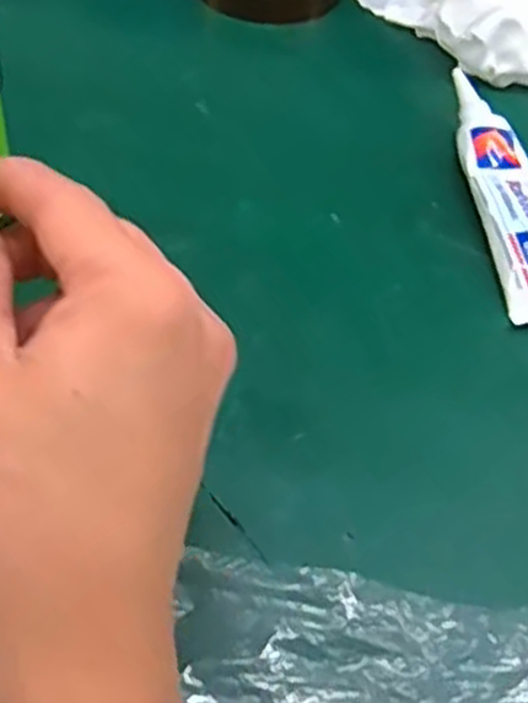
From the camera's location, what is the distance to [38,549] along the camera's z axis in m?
0.184

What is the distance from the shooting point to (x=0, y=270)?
0.735 feet

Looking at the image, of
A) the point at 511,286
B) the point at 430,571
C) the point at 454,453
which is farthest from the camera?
the point at 511,286

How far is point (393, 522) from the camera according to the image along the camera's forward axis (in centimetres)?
29.3

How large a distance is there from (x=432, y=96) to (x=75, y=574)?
0.321 m

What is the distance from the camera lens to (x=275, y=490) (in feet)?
0.974

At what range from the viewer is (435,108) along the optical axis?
41.4 centimetres

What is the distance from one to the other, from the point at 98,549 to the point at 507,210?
0.251 metres

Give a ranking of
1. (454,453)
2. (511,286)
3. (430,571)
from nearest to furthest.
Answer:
(430,571), (454,453), (511,286)

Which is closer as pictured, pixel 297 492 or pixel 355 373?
pixel 297 492

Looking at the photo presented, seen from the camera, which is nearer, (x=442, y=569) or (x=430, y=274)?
(x=442, y=569)

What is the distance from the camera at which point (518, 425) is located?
0.321 metres

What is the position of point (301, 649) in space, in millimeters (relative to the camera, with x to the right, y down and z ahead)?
(11, 87, 265)

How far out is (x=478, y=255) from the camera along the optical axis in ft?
1.191

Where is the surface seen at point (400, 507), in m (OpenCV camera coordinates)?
(0.046, 0.052, 0.297)

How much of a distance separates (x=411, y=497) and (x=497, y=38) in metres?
0.250

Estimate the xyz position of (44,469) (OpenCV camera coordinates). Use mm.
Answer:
(-47, 25, 186)

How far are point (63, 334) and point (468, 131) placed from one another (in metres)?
0.259

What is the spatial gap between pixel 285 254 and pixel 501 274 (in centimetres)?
9.1

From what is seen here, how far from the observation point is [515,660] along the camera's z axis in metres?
0.269

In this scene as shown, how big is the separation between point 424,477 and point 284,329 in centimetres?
7.9

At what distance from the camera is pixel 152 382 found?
0.195m
